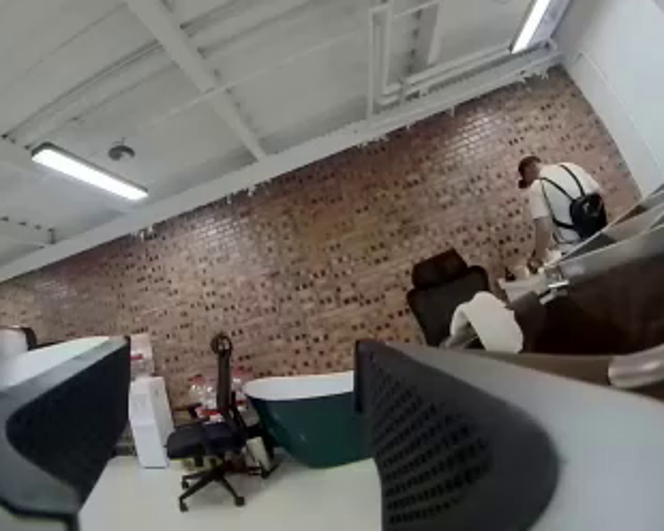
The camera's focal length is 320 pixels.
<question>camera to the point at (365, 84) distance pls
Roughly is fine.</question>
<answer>That's 290 centimetres.</answer>
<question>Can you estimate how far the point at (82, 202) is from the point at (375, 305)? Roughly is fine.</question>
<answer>Best guess: 345 centimetres.</answer>
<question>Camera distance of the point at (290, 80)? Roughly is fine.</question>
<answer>I'd say 242 centimetres.</answer>
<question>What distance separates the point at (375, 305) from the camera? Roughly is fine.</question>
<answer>Looks like 312 centimetres.</answer>
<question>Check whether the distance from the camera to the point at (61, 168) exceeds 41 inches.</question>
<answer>Yes.</answer>
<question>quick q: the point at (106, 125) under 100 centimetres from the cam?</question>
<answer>No.</answer>
